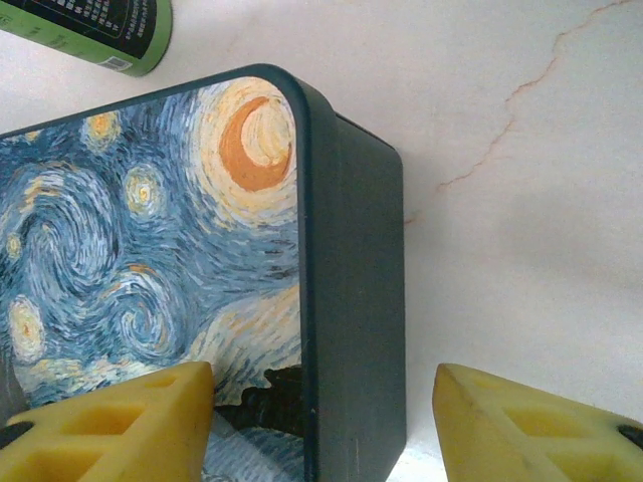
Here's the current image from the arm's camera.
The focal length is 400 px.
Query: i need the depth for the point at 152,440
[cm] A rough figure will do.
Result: 6 cm
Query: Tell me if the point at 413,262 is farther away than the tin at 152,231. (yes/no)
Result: yes
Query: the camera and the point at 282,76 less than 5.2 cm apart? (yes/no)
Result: no
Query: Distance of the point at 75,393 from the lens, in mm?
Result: 123 mm
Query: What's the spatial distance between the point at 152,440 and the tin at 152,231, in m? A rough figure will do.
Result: 0.05 m
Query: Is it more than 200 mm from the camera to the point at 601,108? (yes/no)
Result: no
